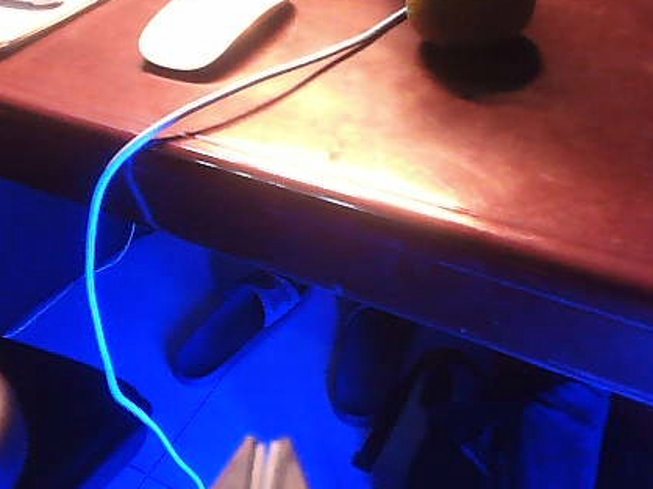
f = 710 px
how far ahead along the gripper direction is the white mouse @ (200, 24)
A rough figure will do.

34 cm

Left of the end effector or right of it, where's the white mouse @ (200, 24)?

Left

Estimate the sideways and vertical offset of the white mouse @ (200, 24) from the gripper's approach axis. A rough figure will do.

Left by 7 cm, down by 5 cm

